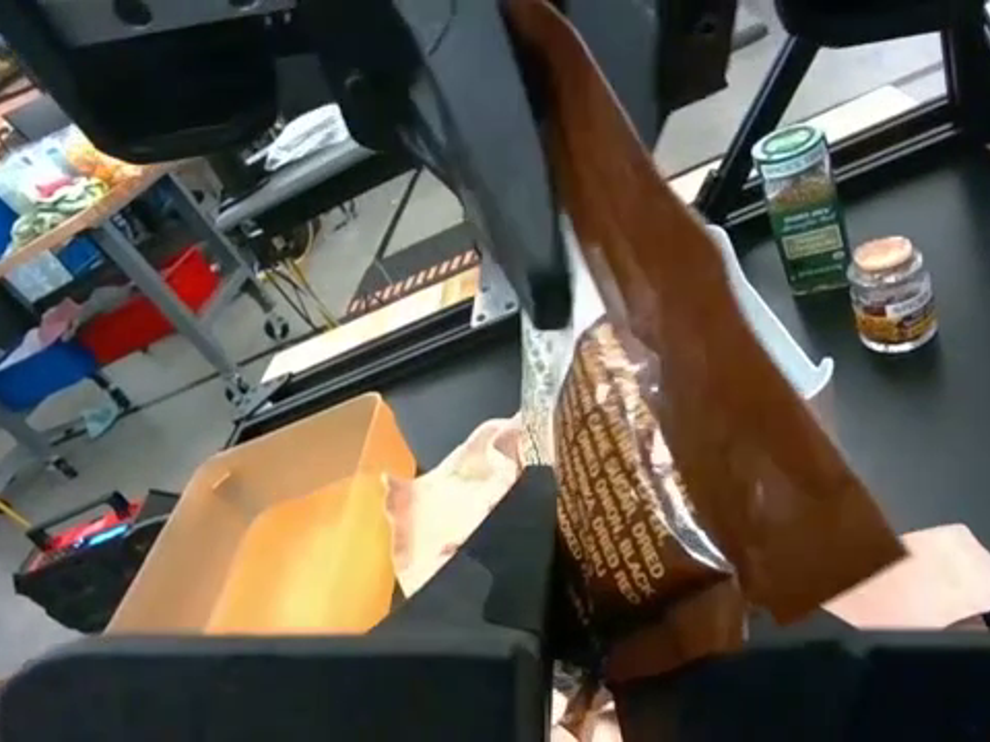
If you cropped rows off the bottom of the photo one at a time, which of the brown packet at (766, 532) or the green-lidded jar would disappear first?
the brown packet
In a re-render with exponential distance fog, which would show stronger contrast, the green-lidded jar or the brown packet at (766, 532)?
the brown packet
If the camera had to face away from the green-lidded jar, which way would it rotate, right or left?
left
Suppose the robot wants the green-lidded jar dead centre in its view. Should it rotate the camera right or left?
right
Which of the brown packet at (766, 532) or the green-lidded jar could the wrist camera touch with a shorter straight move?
the brown packet
